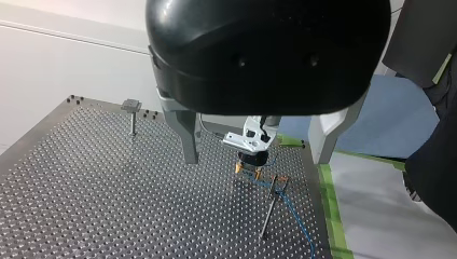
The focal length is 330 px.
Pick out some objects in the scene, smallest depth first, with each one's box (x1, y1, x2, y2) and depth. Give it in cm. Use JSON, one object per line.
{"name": "metal post", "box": [260, 175, 279, 241], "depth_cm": 65.6}
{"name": "metal post", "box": [121, 99, 141, 136], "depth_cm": 85.7}

